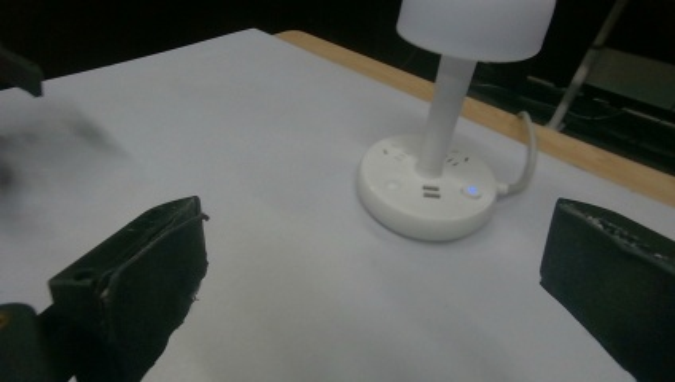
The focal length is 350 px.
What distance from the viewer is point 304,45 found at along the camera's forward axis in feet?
2.05

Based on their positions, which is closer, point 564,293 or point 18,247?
point 564,293

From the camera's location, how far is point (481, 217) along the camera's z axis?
26.8 cm

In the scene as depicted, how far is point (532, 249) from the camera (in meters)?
0.28

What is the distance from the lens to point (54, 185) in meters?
0.30

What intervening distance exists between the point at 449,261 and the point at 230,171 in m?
0.21

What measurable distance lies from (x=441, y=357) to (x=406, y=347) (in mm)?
22

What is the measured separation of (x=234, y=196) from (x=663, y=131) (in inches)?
93.25

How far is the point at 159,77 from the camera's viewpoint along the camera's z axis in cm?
46.3

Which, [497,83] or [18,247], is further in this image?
[497,83]

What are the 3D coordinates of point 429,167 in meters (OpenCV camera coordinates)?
(0.076, -0.019, 0.285)

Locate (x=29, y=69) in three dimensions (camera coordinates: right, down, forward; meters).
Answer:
(-0.236, -0.093, 0.264)

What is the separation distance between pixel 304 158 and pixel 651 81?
5.998 feet

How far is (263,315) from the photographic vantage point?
0.23 meters

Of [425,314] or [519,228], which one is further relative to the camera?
[519,228]

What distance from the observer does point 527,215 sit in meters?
0.31

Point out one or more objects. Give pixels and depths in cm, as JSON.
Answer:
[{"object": "shade", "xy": [476, 24], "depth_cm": 18.5}]

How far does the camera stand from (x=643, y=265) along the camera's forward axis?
6.4 cm
